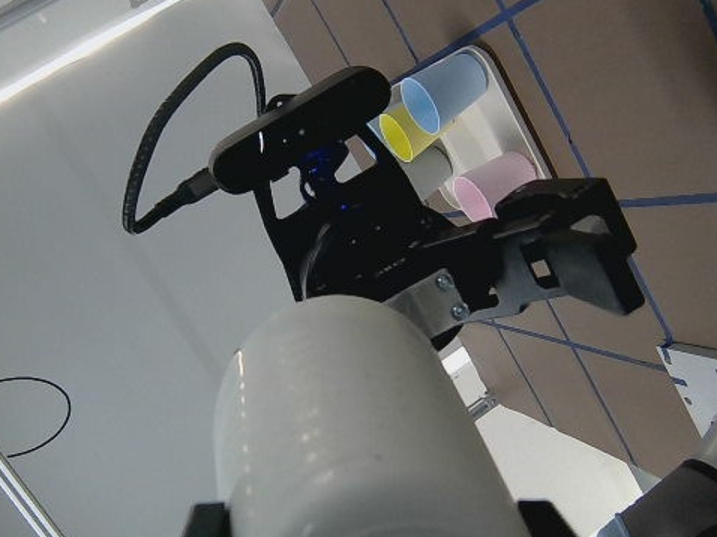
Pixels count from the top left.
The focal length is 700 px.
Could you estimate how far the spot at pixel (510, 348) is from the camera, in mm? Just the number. 1312
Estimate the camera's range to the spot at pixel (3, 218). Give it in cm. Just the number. 189.2
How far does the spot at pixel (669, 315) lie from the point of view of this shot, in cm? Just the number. 82.3
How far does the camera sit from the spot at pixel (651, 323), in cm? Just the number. 86.1
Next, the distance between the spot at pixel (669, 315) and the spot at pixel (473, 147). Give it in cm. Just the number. 34.3
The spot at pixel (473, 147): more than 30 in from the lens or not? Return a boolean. true
